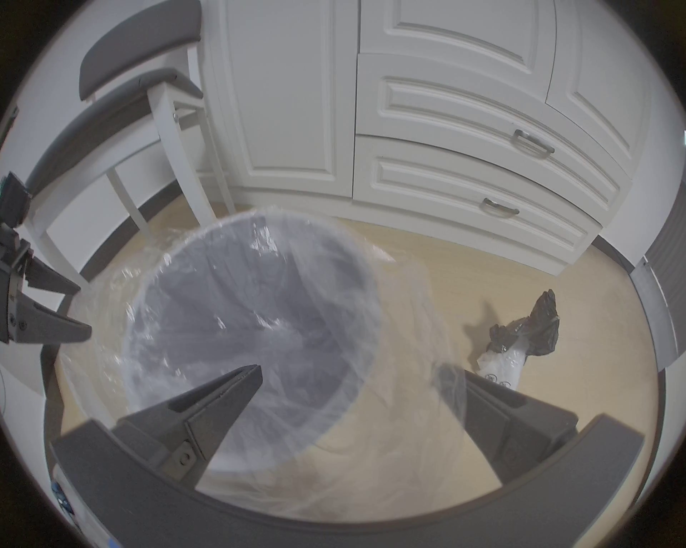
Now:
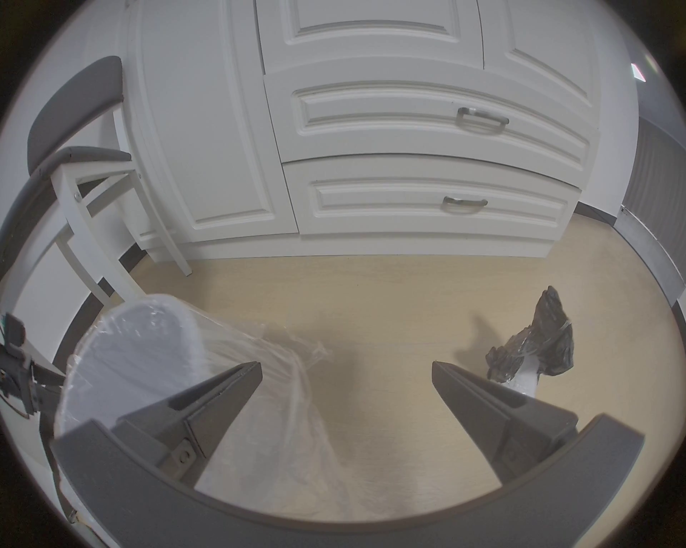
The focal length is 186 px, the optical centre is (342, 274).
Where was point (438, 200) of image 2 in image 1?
[479, 199]
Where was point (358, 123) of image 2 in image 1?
[431, 119]
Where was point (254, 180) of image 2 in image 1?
[325, 143]
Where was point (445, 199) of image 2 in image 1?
[485, 200]
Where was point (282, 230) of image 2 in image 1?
[337, 192]
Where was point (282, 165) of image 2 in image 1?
[355, 136]
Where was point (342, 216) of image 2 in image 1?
[395, 192]
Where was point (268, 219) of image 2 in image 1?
[328, 180]
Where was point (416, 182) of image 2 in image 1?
[465, 179]
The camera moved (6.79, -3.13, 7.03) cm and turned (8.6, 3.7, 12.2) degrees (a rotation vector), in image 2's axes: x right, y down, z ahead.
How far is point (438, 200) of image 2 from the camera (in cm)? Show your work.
In image 1: (479, 199)
Lens distortion: too large to triangulate
Estimated depth ≈ 36.7 cm
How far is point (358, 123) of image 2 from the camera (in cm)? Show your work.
In image 1: (431, 119)
Lens distortion: too large to triangulate
Estimated depth ≈ 27.7 cm
